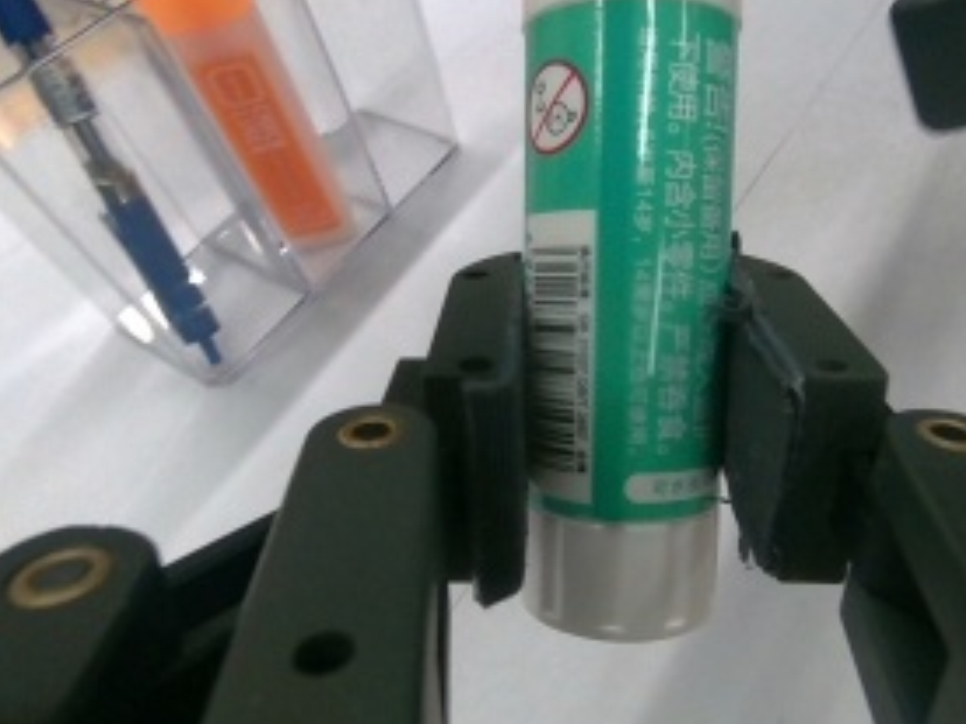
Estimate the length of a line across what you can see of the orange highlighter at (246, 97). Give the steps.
Physical size: about 2.3 cm
Edge pixels: (213, 119), (284, 73)
Size in the image = sqrt((284 - 213)^2 + (119 - 73)^2) = 85 px
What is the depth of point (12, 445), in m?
0.23
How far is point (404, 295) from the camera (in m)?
0.24
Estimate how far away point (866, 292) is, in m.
0.22
